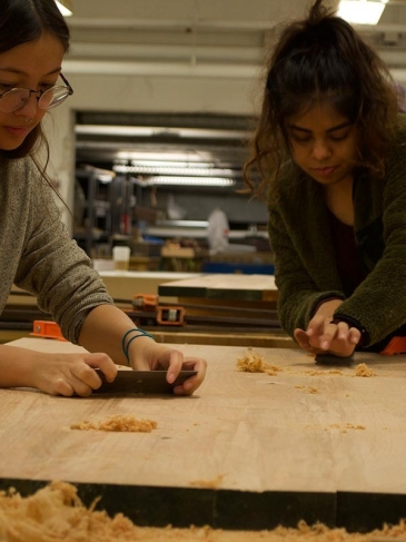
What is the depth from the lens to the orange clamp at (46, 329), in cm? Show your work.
Edge pixels: (31, 334), (66, 339)
Physical size parallel to the image plane ≈ 9.5 cm
Size in pixels = sqrt((66 - 31)^2 + (339 - 334)^2) = 35 px
Focal length ≈ 830 px
Depth = focal length * physical size / size in pixels = 830 * 9.5 / 35 = 225.3 cm
